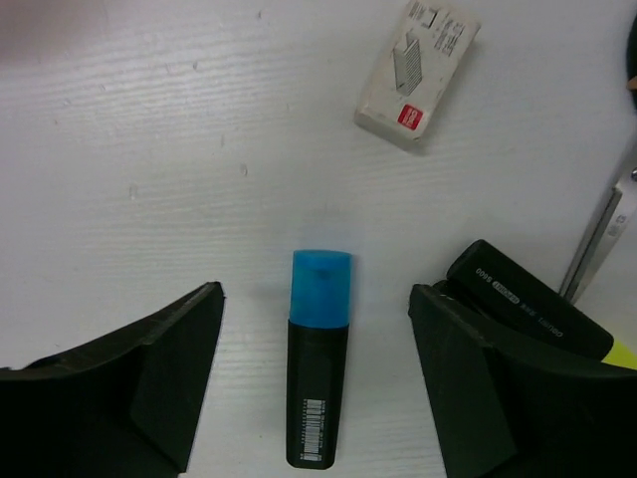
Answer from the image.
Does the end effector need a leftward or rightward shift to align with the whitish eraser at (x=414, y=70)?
Right for the whitish eraser at (x=414, y=70).

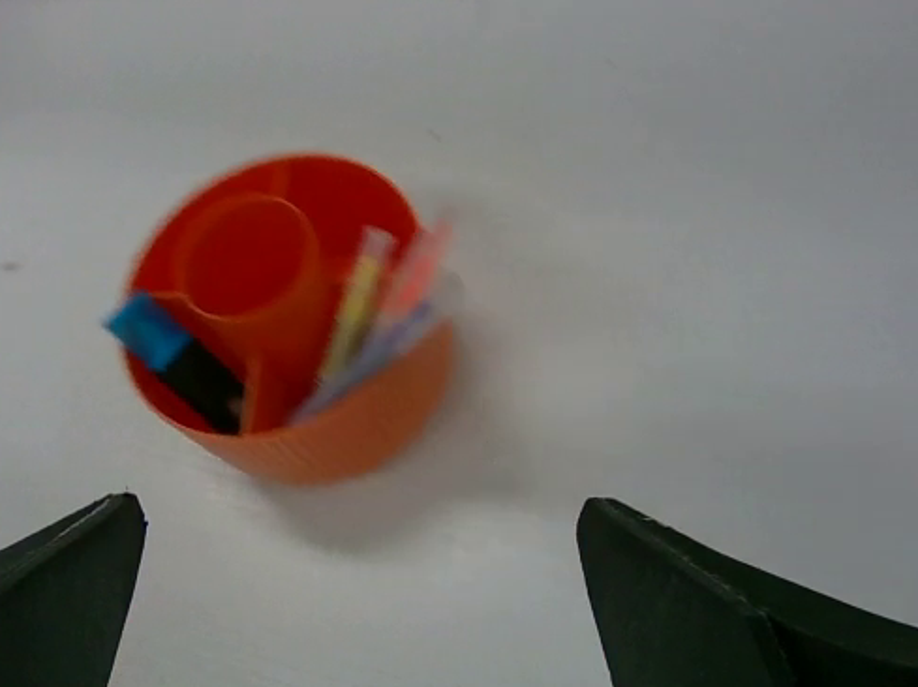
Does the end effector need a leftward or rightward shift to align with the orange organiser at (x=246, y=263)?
Left for the orange organiser at (x=246, y=263).

